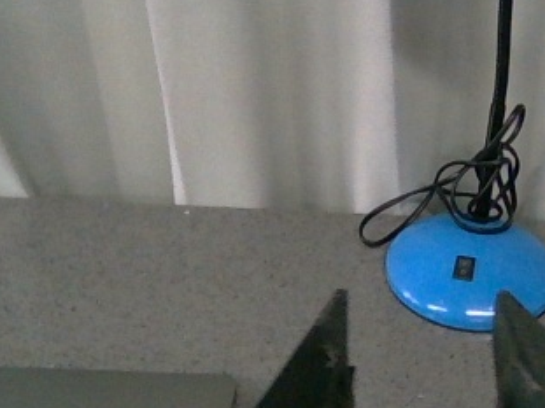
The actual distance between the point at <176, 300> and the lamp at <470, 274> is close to 22.4 cm.
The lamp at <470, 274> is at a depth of 51.0 cm.
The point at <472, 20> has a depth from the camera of 53.8 cm.
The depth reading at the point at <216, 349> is 50.7 cm.
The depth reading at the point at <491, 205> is 56.6 cm.
